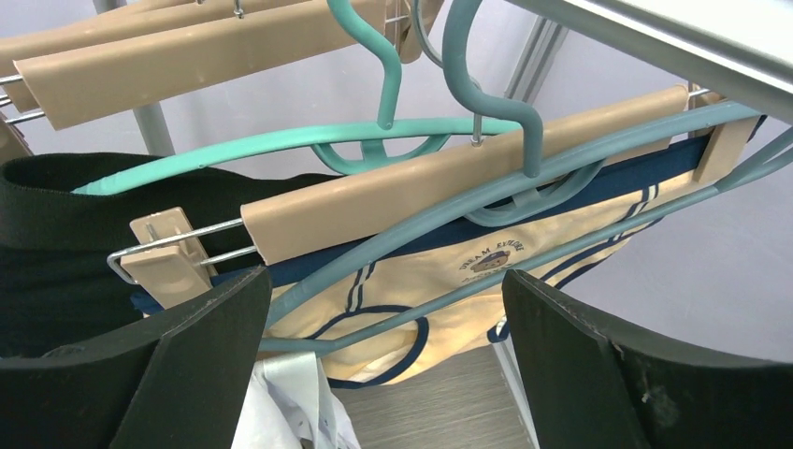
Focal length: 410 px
Input: If a crop mistakenly cut the part of the black garment located at (64, 295) out of the photo, which half was removed, left or right? Format: JSON
Output: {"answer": "left"}
Input: Stitching this image onto the right end of a panorama, would the black garment located at (64, 295) sit nearer the stitch line than the far edge? Format: JSON
Output: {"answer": "yes"}
